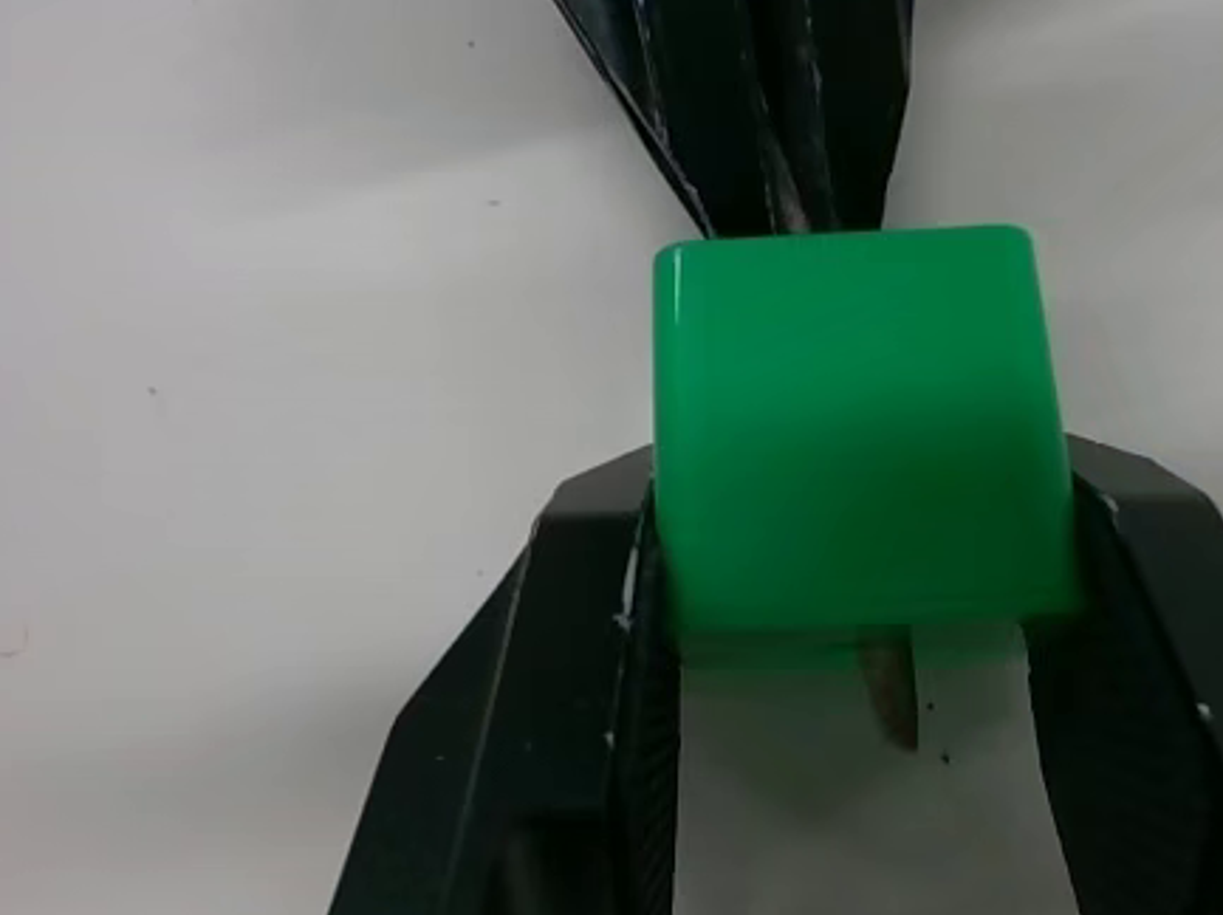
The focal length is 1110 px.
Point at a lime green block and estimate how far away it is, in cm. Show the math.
Location: (862, 481)
Endpoints: (656, 456), (1059, 431)
Size in pixels = √((1059 − 656)² + (456 − 431)²) = 404 px
Real size ≈ 2.7 cm
Distance from the camera = focal length × real size ÷ size in pixels = 1110 × 2.7 ÷ 404 = 7.4 cm
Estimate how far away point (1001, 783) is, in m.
0.092
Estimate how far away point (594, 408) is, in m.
0.104
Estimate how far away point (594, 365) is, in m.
0.105
